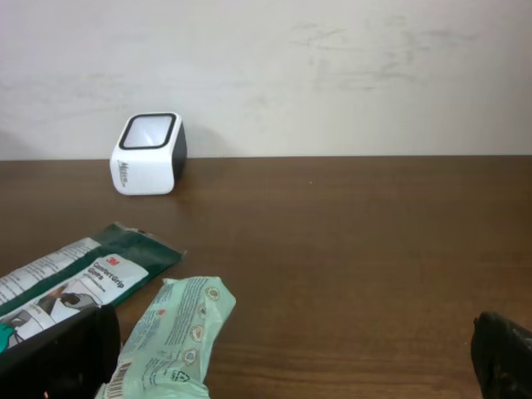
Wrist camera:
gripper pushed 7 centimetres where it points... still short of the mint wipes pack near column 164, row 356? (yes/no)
yes
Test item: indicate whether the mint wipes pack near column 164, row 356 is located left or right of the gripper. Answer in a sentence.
In the photo, the mint wipes pack near column 164, row 356 is found to the left of the gripper.
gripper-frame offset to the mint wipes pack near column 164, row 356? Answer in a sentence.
Go 8.4 centimetres to the left, 12.9 centimetres down and 10.5 centimetres forward.
